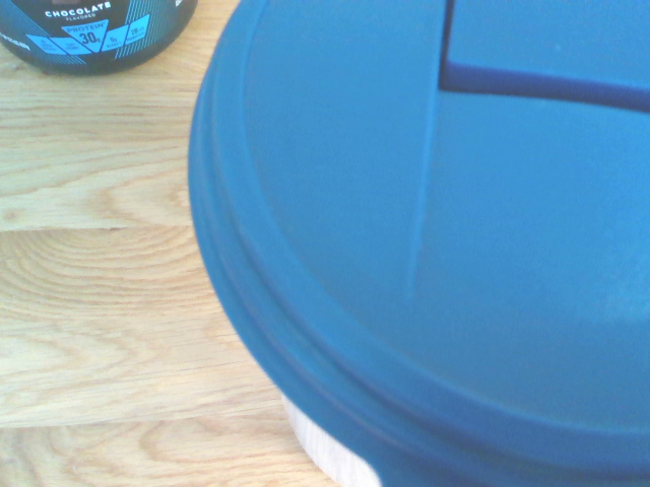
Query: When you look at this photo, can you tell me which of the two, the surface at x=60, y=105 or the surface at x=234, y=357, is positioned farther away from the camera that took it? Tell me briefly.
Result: I think the surface at x=60, y=105.
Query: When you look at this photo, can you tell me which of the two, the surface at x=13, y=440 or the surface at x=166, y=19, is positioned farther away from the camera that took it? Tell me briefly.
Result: I think the surface at x=166, y=19.
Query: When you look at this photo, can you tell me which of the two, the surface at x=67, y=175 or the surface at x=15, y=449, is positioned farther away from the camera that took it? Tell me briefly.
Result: I think the surface at x=67, y=175.
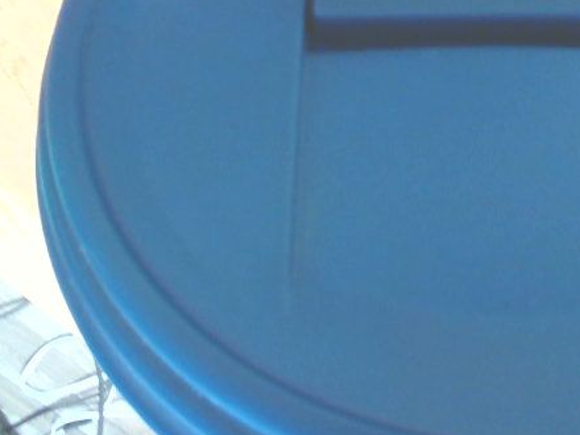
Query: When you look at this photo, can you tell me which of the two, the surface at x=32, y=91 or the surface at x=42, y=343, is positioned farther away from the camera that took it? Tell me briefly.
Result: I think the surface at x=42, y=343.
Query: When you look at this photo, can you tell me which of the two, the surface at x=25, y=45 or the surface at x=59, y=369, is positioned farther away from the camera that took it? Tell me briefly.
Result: I think the surface at x=59, y=369.
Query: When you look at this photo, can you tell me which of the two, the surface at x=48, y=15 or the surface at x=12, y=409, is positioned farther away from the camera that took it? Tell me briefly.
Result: I think the surface at x=12, y=409.
